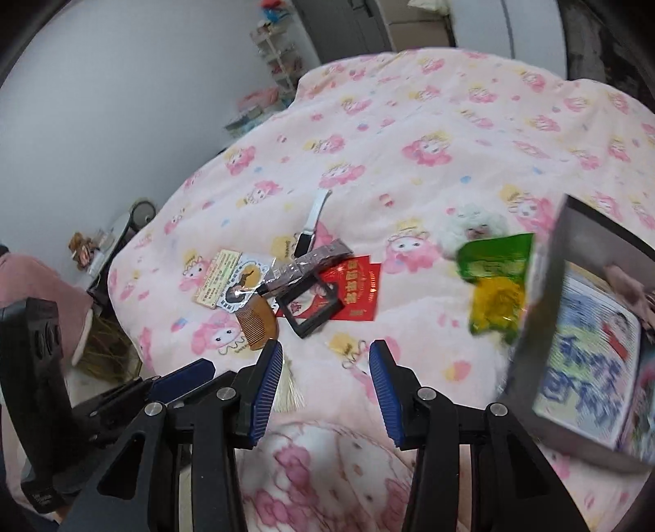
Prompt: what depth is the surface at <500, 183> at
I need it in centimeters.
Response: 30.3 centimetres

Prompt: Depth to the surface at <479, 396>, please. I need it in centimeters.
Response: 19.7 centimetres

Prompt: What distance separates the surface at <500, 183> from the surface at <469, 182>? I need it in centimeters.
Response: 5.2 centimetres

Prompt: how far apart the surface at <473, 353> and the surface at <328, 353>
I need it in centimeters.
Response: 16.3 centimetres

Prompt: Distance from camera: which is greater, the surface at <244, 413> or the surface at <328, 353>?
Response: the surface at <328, 353>

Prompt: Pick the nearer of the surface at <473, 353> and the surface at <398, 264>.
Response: the surface at <473, 353>

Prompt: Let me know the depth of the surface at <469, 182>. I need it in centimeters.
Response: 33.0 centimetres

